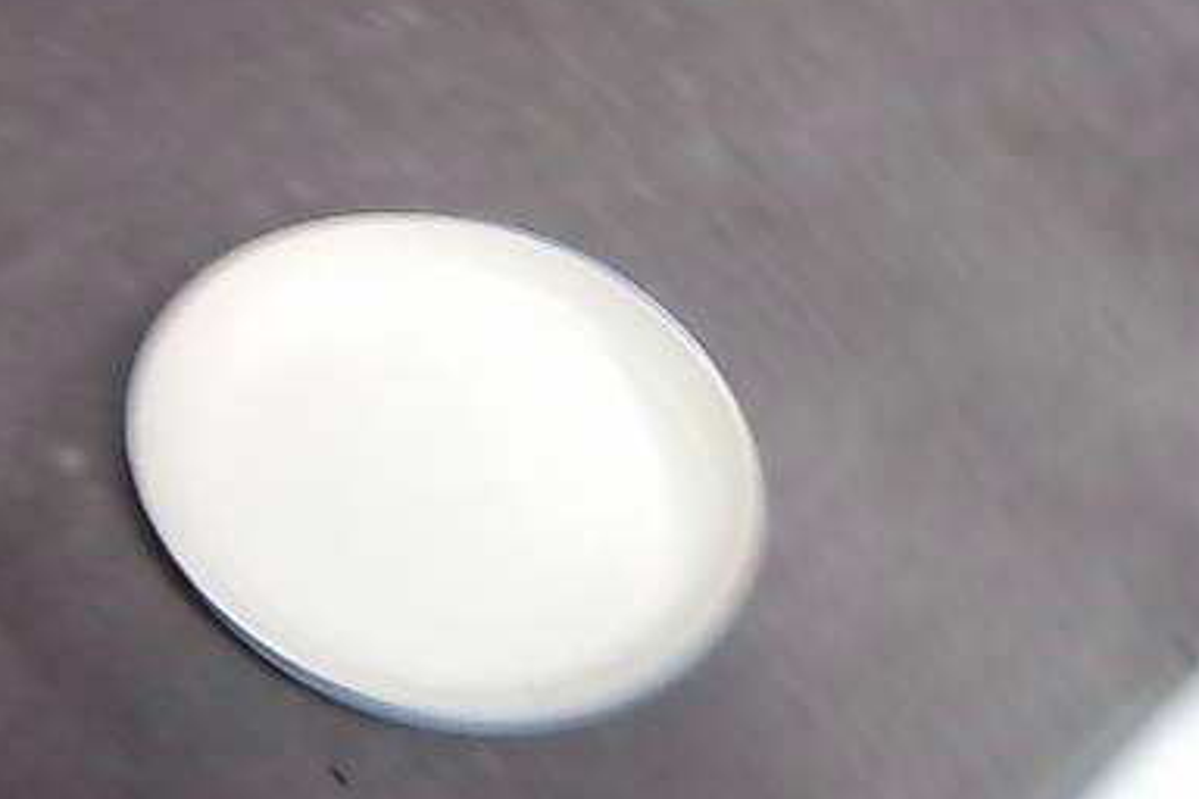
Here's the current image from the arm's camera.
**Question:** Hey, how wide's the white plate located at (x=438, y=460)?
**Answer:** My estimate is 0.210 meters.

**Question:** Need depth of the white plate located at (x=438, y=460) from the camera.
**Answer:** Approximately 0.493 meters.

